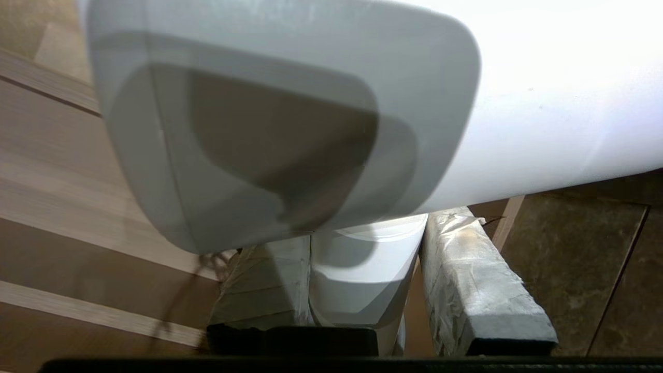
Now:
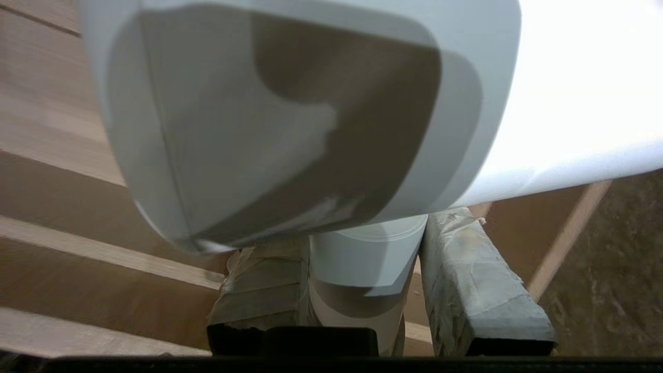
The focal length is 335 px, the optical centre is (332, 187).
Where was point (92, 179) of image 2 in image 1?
[45, 228]
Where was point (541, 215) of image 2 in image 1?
hidden
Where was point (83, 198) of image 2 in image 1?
[33, 246]
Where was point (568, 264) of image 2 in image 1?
hidden
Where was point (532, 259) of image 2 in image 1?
hidden
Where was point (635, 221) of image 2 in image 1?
[536, 274]
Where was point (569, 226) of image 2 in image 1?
hidden
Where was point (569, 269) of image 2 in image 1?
hidden
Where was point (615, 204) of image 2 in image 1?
[522, 260]
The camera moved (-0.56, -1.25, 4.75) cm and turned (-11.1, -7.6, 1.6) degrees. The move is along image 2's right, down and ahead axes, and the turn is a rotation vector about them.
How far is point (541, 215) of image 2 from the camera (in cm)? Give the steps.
Same point in image 1: hidden, so can't triangulate
Estimated depth ~ 33.5 cm
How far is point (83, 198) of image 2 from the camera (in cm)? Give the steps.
Same point in image 1: (33, 246)
Lens distortion: small
Without the rotation = (33, 246) rotated by (11.1, 7.6, -1.6) degrees = (109, 185)
Disparity in x = 109 - 83 = 26 px
Pixels from centre = 109 - 332 = -223 px
Depth = (focal length * move right - pixels from centre * move ahead) / disparity = (335 * (-0.56) - (-223) * 4.75) / 26 = (-187.6 - (-1059.25)) / 26 = 871.65 / 26 = 33.5 cm
